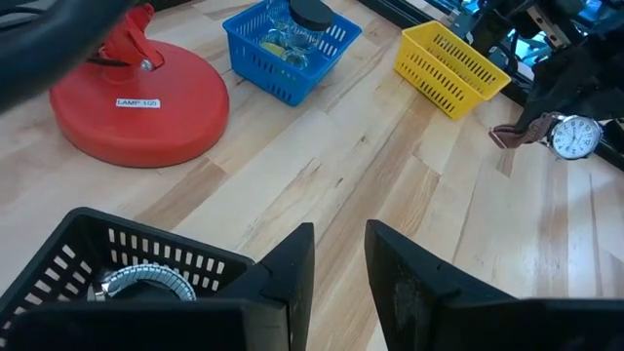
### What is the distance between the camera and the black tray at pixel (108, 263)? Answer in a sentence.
The range from the camera to the black tray at pixel (108, 263) is 0.211 m.

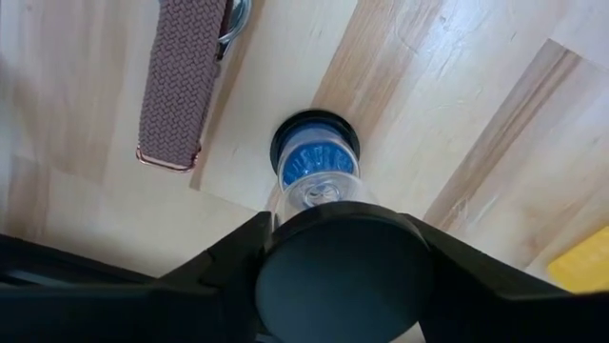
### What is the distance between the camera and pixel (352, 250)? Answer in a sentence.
The range from the camera to pixel (352, 250) is 0.070 m.

